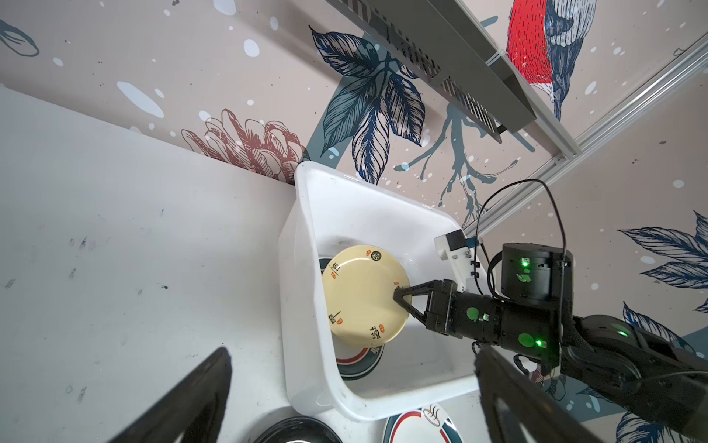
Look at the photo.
Input: How much farther from the viewer is pixel (131,192) than pixel (117,316) (mm)? A rough figure will do. Just the number.
Output: 88
Input: What's the distance to pixel (566,71) from the camera position (mm)? A rough figure will do. Just the number.
Output: 540
Input: Pixel (181,111) further away than pixel (120,359)?
Output: yes
